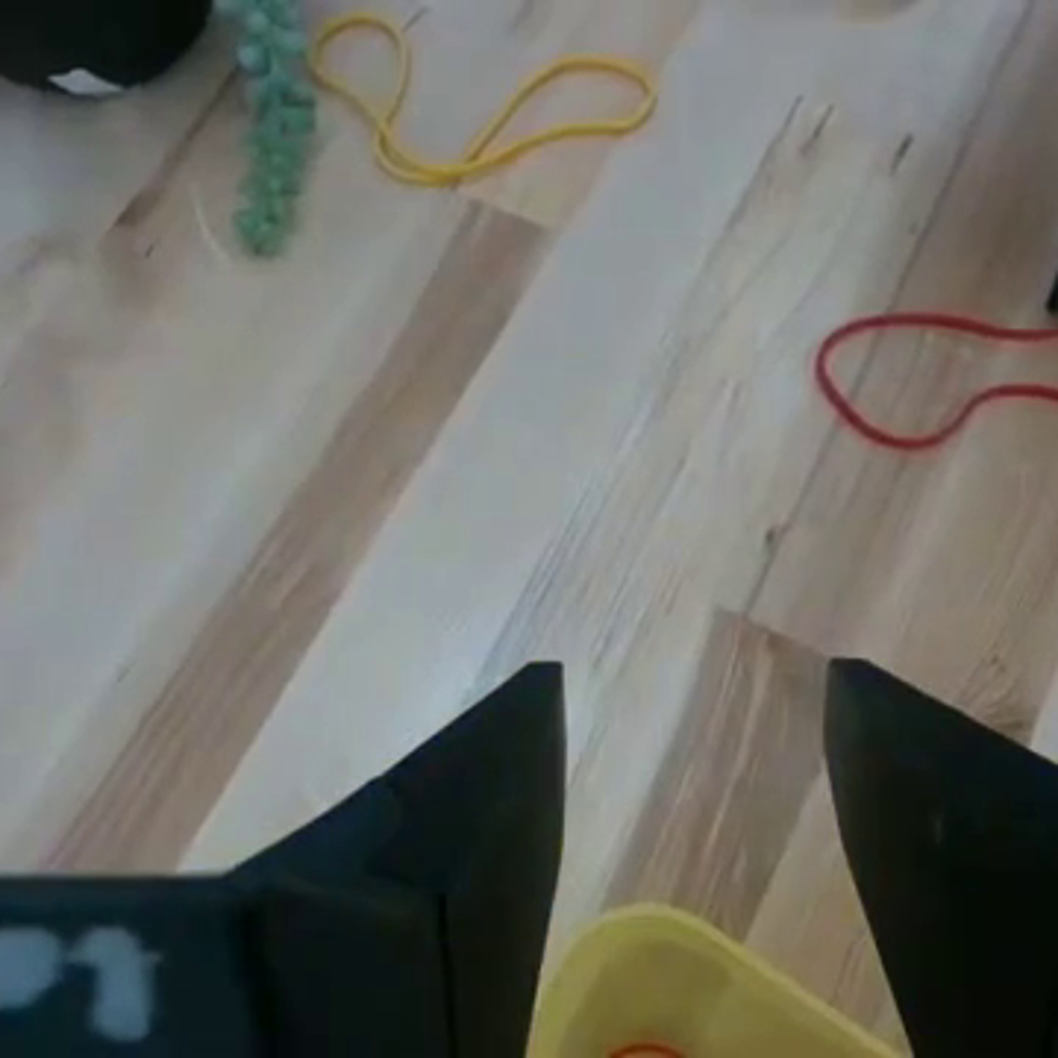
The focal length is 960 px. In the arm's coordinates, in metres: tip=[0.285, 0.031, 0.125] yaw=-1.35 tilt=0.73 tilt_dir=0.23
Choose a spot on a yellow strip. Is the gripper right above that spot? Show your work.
Yellow strip: pixel (430, 174)
Spot straight below the gripper: (668, 821)
Offset right in the image ~ -0.070 m
Offset up in the image ~ 0.194 m
Image right, in the arm's axes = (cos(yaw), sin(yaw)) = (cos(-1.35), sin(-1.35)) = (0.219, -0.976)
Image up, in the arm's axes = (-sin(yaw), cos(yaw)) = (0.976, 0.219)
Move = offset right * image right + offset up * image up = -0.070 * (0.219, -0.976) + 0.194 * (0.976, 0.219) = (0.174, 0.111) m
New position = tip + move = (0.285, 0.031) + (0.174, 0.111) = (0.459, 0.142) m
Length of the move = sqrt(0.174**2 + 0.111**2) = 0.206 m
Lined up (within 0.02 m)? 0.206 >= 0.02, so no
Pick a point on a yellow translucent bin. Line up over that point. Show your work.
Yellow translucent bin: pixel (659, 983)
Spot straight below the gripper: (668, 821)
Offset right in the image ~ -0.002 m
Offset up in the image ~ -0.036 m
Image right, in the arm's axes = (cos(yaw), sin(yaw)) = (cos(-1.35), sin(-1.35)) = (0.219, -0.976)
Image up, in the arm's axes = (-sin(yaw), cos(yaw)) = (0.976, 0.219)
Move = offset right * image right + offset up * image up = -0.002 * (0.219, -0.976) + (-0.036) * (0.976, 0.219) = (-0.036, -0.006) m
New position = tip + move = (0.285, 0.031) + (-0.036, -0.006) = (0.249, 0.025) m
Length of the move = sqrt((-0.036)**2 + (-0.006)**2) = 0.036 m
Lined up before moving (within 0.02 m)? 0.036 >= 0.02, so no
